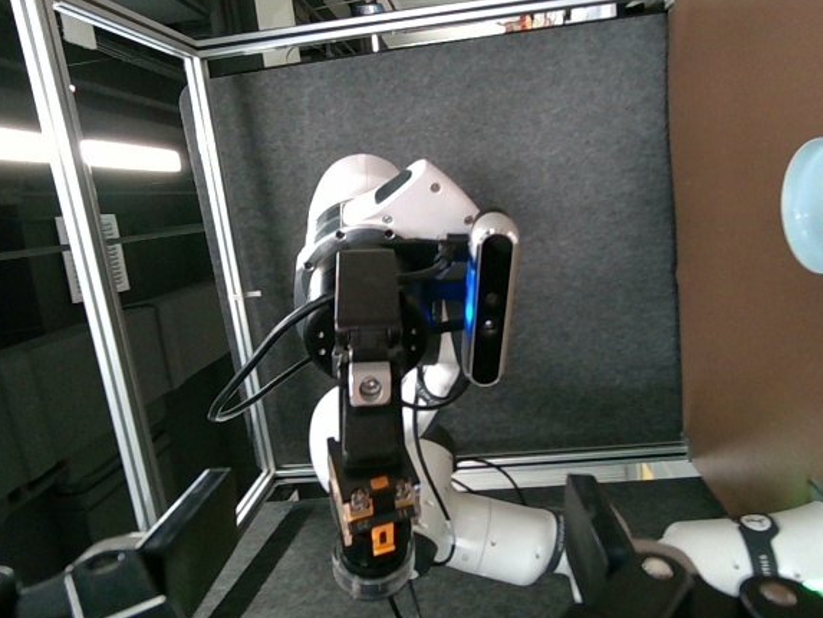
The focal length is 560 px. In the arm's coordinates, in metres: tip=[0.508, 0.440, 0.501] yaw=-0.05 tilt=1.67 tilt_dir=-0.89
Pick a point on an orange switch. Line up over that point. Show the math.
Orange switch: at (384, 538)
Spot straight below the gripper: right of the picture
Offset right in the picture ≈ 0.103 m, ignoring height (the point only appears left of the landing spot because of the viewpoint)
Offset up in the picture ≈ -0.017 m
Picture right, in the arm's axes = (cos(yaw), sin(yaw)) = (cos(-0.05), sin(-0.05)) = (0.999, -0.050)
Picture up, in the arm's axes = (-sin(yaw), cos(yaw)) = (0.050, 0.999)
Move = offset right × picture right + offset up × picture up = 0.103 × (0.999, -0.050) + (-0.017) × (0.050, 0.999) = (0.102, -0.022) m
Target = tip + move = (0.508, 0.440) + (0.102, -0.022) = (0.610, 0.418) m
Length of the move = √(0.102² + (-0.022)²) = 0.104 m
Lined up already (within 0.02 m)? 0.104 ≥ 0.02, so no
